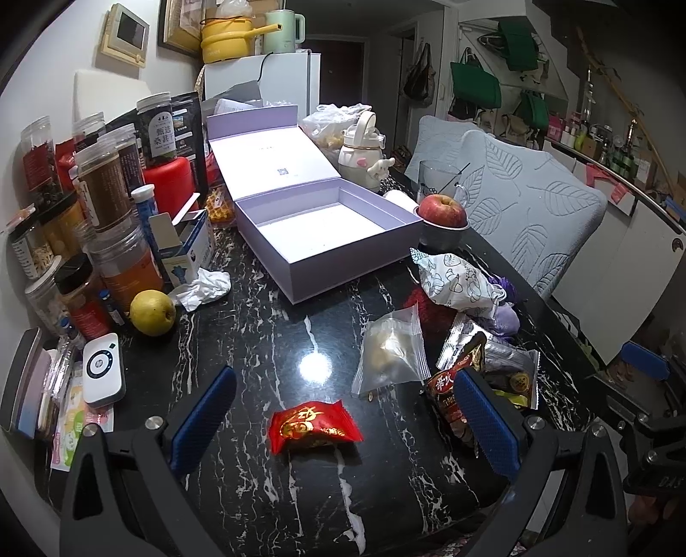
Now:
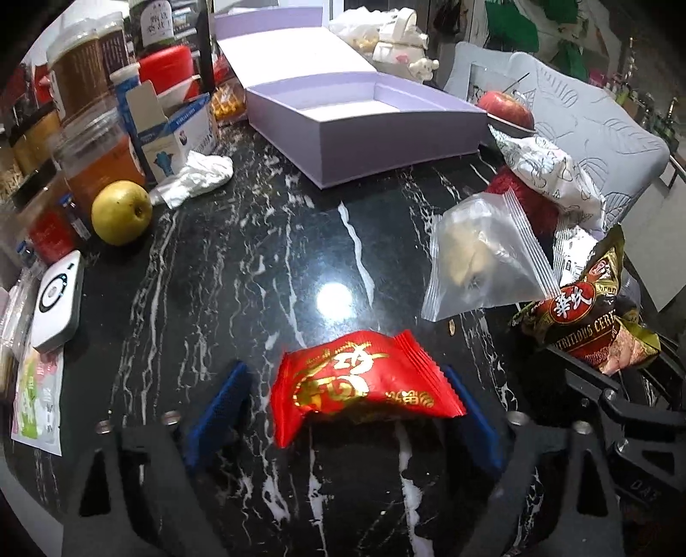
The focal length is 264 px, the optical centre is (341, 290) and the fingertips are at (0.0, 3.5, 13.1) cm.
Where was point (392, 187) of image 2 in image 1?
[343, 300]
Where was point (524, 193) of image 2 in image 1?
[427, 304]
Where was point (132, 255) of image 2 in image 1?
[164, 344]
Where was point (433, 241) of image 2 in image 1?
[362, 343]
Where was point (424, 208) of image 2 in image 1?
[362, 316]
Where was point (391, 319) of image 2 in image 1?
[334, 393]
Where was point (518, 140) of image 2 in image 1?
[432, 258]
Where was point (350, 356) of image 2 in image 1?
[305, 413]
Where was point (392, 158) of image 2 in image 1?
[343, 276]
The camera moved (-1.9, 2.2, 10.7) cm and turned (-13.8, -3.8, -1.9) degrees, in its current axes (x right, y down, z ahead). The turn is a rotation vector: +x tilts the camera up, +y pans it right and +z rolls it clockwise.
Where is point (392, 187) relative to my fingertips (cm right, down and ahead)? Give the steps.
Match in image 1: (343, 300)
Lens distortion: too large to triangulate
Depth by eye ≈ 20.4 cm
Right of the camera ≈ 4.2 cm
Down from the camera ≈ -8.5 cm
From the fingertips = (right, down, depth) − fingertips = (4.2, -8.5, 20.4) − (0.0, 3.5, 13.1) = (4.2, -12.0, 7.3) cm
If I closed now, would that point be between the fingertips? no
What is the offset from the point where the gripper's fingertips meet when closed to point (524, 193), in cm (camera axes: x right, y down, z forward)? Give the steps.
Match in image 1: (427, 304)
Lens distortion: too large to triangulate
Depth by eye ≈ 13.4 cm
Right of the camera ≈ 12.0 cm
Down from the camera ≈ -6.3 cm
From the fingertips = (right, down, depth) − fingertips = (12.0, -6.3, 13.4) − (0.0, 3.5, 13.1) = (12.0, -9.8, 0.3) cm
If I closed now, would that point be between the fingertips? no
